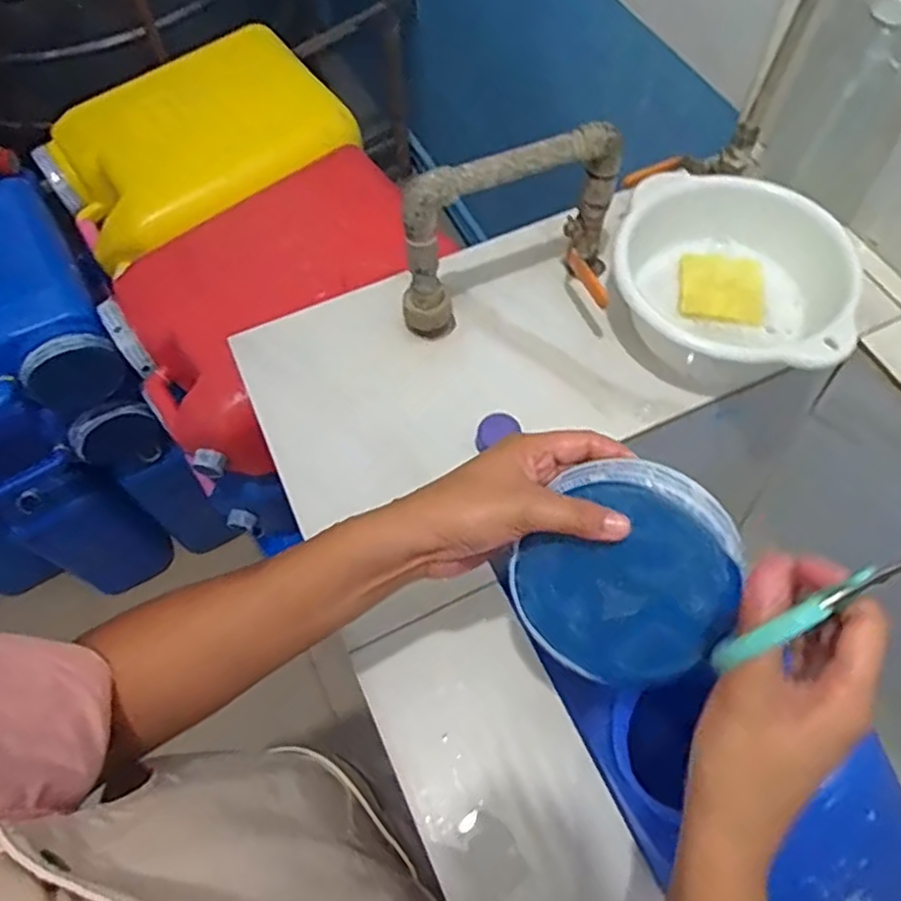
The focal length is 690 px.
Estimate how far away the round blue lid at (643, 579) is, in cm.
37.6
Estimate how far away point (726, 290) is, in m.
0.636
